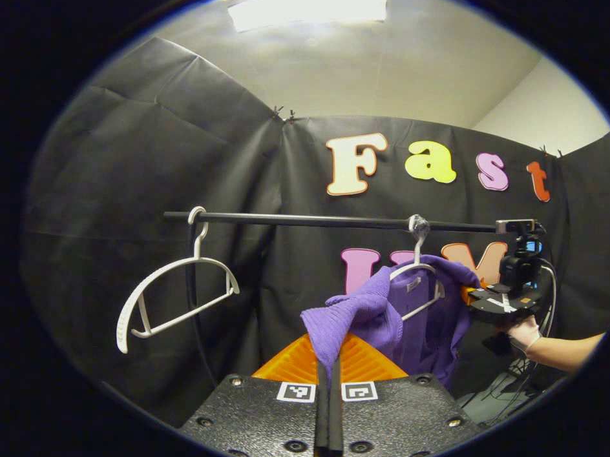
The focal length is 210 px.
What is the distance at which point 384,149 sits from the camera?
2.522ft

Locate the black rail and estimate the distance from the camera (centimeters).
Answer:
(317, 221), 29.1 centimeters

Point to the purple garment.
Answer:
(395, 313)

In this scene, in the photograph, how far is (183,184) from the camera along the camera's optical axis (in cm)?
46.9

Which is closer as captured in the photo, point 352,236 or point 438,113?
point 352,236

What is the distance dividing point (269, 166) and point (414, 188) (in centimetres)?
60.9

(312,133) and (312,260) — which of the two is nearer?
(312,260)

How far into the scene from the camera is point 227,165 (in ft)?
2.059

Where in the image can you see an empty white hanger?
(168, 294)

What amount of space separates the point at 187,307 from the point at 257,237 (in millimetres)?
375

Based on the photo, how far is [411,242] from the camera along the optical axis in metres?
0.684

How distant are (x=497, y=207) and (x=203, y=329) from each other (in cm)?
119.8

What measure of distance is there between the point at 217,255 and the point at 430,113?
227.0cm

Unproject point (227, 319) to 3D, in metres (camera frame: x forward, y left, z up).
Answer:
(0.588, 0.266, -0.336)

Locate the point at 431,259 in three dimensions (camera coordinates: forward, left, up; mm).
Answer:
(296, -210, -58)

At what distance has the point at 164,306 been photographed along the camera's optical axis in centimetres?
40.0

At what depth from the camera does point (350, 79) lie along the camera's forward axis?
1346mm

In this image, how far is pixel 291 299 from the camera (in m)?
0.752

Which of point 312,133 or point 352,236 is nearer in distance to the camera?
point 352,236

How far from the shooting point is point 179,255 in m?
0.463
